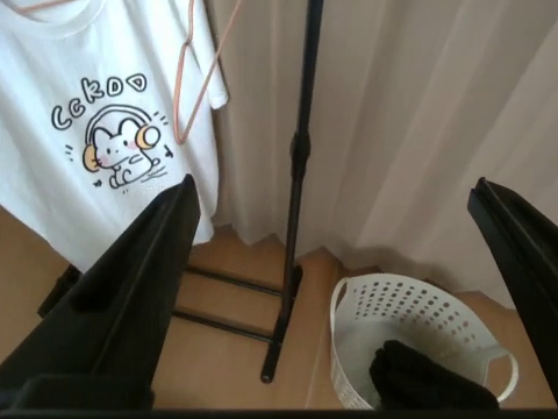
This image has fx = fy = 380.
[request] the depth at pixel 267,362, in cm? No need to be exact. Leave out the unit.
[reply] 118
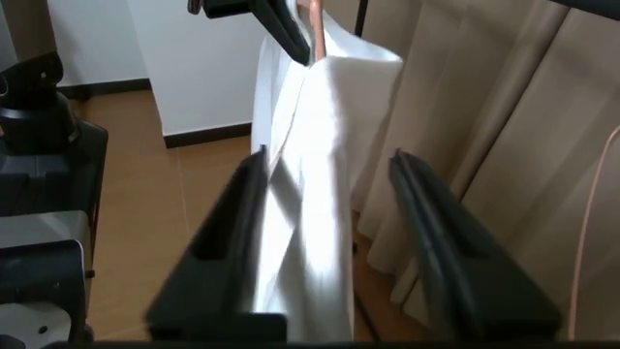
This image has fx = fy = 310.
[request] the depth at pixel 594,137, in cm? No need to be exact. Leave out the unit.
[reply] 55
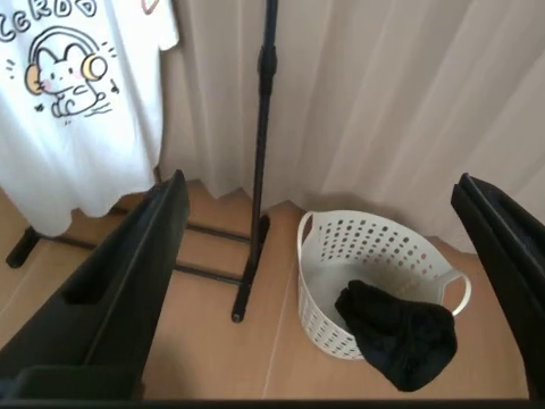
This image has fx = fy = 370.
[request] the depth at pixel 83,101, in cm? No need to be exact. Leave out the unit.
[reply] 77
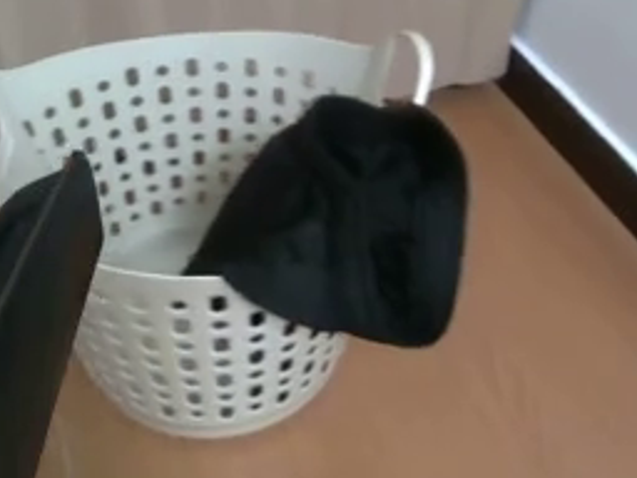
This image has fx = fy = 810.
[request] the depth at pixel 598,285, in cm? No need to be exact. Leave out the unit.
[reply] 112
